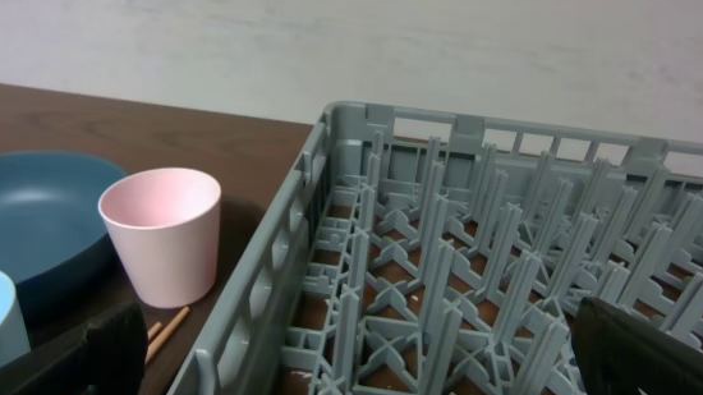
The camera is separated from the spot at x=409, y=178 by 45 cm.
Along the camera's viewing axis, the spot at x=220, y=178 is 48 cm out.
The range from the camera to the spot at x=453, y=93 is 57 cm.
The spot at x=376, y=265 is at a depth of 36 cm.
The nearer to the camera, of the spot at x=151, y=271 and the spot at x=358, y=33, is the spot at x=151, y=271.
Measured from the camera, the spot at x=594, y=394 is 8 cm away.
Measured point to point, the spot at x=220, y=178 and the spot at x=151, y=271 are 21 cm apart.
